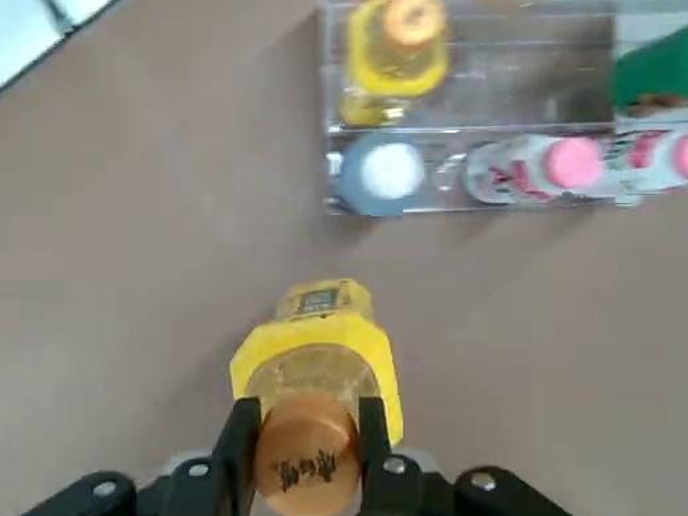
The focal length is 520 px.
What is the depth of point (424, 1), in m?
0.27
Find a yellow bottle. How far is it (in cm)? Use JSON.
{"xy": [397, 33], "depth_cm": 27.4}
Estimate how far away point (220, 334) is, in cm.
59.5
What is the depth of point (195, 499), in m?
0.10
